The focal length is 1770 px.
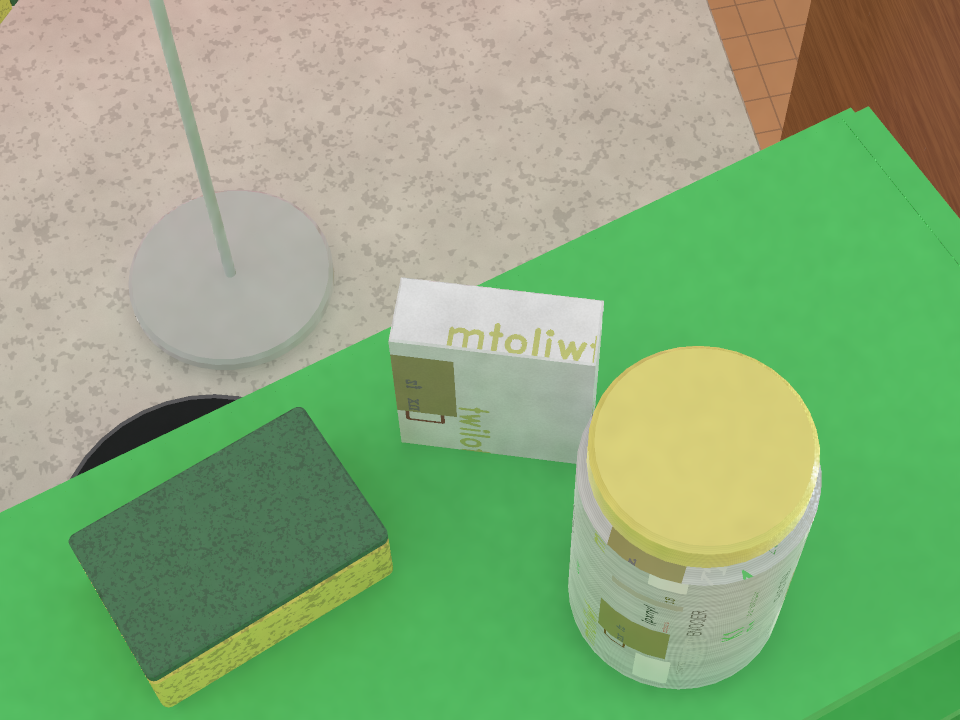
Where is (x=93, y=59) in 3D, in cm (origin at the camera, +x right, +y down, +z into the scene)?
(-31.2, -24.3, 143.2)

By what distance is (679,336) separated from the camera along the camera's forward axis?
28.68 inches

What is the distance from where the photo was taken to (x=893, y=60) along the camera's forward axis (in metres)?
1.630

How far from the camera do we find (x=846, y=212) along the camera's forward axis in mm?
756

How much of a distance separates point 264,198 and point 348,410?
658mm

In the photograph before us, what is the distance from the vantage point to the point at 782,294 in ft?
2.419

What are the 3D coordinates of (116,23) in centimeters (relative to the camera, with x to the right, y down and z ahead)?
(-29.7, -27.5, 144.9)

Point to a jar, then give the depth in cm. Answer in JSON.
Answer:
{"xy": [690, 514], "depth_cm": 55.0}

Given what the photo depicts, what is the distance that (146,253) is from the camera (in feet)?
4.350

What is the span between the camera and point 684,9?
4.742 ft

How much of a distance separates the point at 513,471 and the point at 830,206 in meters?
0.184

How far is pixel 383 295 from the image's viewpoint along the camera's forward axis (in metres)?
1.321

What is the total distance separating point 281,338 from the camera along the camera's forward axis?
128.9 cm

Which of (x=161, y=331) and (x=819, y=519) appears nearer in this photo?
(x=819, y=519)

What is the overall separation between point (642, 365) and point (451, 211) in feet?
2.599

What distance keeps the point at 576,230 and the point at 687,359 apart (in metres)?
0.775

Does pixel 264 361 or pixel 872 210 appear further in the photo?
pixel 264 361

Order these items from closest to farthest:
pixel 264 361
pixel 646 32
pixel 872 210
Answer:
pixel 872 210
pixel 264 361
pixel 646 32

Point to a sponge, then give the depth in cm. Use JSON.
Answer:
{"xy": [234, 555], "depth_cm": 64.6}
